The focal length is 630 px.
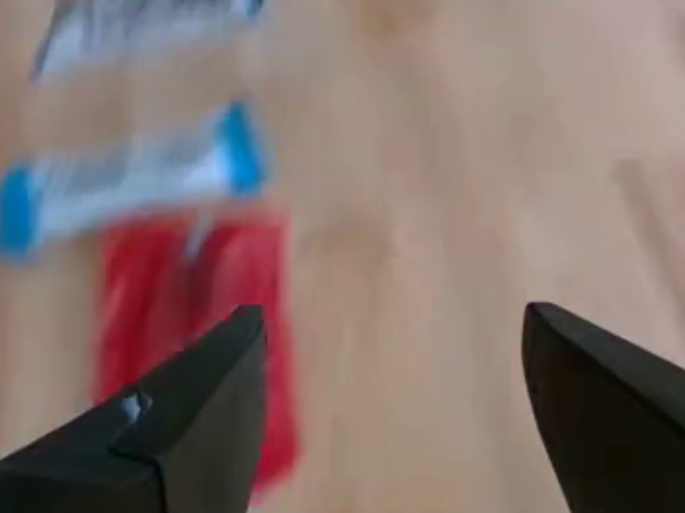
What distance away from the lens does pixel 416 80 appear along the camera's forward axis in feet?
0.830

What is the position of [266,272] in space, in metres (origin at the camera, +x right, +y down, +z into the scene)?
(-0.026, 0.005, 0.219)

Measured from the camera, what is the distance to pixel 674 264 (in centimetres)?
21.9

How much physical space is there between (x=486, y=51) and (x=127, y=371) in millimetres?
183

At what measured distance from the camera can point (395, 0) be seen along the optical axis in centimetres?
27.0

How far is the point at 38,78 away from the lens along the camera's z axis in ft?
0.846

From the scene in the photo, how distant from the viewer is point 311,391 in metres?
0.206

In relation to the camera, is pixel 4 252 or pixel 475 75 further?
pixel 475 75

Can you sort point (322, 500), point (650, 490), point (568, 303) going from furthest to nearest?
point (568, 303)
point (322, 500)
point (650, 490)

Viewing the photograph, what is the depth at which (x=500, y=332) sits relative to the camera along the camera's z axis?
0.212 metres

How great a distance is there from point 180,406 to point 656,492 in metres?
0.055

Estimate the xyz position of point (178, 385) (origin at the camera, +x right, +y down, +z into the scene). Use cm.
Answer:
(-1.9, 1.5, 7.6)

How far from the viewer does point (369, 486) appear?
0.637 feet

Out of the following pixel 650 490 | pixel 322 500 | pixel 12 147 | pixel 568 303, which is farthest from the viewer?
pixel 12 147

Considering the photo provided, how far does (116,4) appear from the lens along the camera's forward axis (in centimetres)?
19.0

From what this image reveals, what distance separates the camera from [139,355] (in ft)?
0.670

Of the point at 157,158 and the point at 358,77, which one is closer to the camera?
the point at 157,158

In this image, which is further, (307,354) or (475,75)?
(475,75)

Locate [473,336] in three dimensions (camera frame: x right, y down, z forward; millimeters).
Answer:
(43, 26, 211)

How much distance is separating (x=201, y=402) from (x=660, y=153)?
0.221m

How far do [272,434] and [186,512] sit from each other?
0.440 ft

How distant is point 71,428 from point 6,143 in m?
0.215

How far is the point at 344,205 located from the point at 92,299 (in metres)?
0.093
